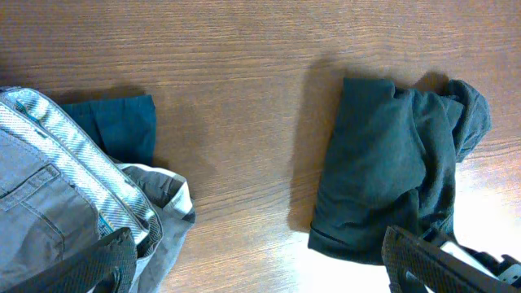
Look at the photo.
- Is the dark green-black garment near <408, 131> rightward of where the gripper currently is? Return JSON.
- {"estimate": true}
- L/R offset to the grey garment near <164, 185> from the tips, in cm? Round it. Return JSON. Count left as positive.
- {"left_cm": 11}
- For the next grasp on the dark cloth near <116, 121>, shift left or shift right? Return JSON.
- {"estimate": "left"}
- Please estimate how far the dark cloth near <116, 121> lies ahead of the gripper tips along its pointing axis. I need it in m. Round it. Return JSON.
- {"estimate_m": 0.19}
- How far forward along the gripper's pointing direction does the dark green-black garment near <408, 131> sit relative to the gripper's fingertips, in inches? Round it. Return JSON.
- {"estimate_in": 10}
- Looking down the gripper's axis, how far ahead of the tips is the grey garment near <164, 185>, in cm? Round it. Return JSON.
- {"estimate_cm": 17}
